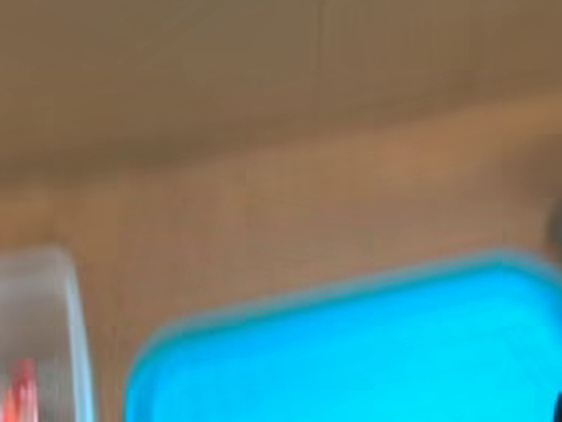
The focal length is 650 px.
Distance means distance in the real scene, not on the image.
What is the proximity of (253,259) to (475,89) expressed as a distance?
256 millimetres

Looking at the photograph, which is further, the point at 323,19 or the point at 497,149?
the point at 497,149

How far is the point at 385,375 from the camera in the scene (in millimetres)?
436

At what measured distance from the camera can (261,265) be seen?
1.643 feet

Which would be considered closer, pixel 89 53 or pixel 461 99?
pixel 89 53

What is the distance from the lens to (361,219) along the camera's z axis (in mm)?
528

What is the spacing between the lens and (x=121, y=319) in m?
0.473

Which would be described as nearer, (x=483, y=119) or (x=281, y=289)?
(x=281, y=289)

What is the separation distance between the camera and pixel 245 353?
0.445m

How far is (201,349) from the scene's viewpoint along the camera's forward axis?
440 millimetres

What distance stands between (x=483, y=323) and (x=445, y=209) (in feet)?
0.354

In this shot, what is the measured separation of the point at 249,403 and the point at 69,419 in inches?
4.61

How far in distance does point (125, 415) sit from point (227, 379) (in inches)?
2.74

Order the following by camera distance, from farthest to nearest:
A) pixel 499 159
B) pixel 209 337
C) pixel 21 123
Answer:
pixel 499 159 → pixel 21 123 → pixel 209 337

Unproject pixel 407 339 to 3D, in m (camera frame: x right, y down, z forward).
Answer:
(0.085, 0.086, 0.452)

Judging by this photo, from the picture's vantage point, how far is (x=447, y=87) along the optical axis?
57.3cm

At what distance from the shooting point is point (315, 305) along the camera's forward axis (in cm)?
47.6

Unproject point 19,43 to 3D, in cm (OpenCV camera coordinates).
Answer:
(-18.8, -12.0, 45.0)

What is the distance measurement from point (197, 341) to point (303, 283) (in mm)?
89

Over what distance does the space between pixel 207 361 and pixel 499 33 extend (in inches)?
13.97

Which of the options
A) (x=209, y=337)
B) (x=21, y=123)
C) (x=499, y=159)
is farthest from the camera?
(x=499, y=159)

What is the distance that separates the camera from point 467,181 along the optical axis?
0.551 metres

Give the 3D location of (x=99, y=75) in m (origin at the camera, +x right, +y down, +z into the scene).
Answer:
(-0.139, -0.104, 0.485)
